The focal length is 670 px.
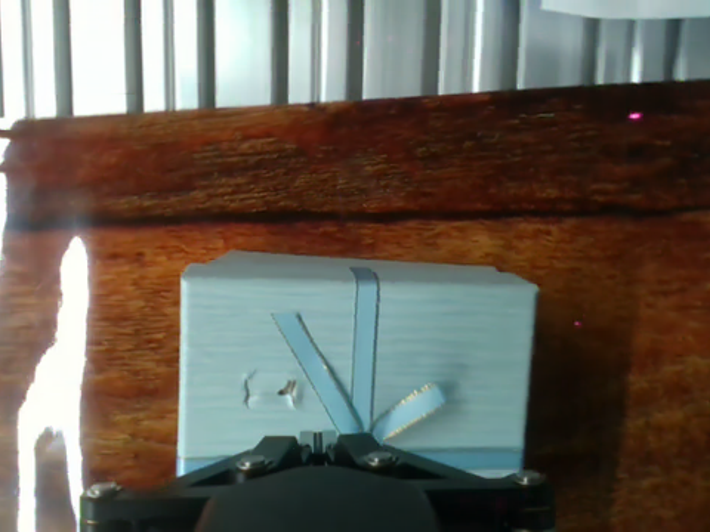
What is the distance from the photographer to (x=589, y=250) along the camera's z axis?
358 millimetres

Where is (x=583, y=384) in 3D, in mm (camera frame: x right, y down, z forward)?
(123, 64, 368)

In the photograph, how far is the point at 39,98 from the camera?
36.3 cm

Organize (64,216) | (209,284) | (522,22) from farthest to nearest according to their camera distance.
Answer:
(64,216) > (522,22) > (209,284)

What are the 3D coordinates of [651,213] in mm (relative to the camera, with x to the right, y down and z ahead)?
(153, -27, 353)

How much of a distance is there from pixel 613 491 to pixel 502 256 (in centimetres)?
14.5

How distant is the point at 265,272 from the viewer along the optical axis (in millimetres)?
291

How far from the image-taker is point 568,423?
0.372 m

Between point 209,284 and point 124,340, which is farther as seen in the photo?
point 124,340

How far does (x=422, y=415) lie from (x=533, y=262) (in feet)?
0.401

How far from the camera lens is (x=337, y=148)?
0.357 meters

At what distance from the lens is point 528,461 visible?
377mm

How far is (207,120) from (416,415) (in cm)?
19.2

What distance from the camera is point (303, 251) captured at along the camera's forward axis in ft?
1.206

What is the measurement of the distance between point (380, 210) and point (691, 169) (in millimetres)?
159

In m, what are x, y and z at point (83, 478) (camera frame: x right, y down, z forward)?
(-0.161, 0.126, 0.393)

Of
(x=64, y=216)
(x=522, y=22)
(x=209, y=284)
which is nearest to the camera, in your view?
(x=209, y=284)

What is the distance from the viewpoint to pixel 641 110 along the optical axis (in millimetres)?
347

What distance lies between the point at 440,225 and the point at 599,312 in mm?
96

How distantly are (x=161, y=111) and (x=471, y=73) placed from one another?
0.166 m

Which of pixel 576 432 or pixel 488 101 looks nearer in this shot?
pixel 488 101

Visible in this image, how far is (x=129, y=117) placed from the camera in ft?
1.183

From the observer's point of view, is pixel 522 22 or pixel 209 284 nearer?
pixel 209 284
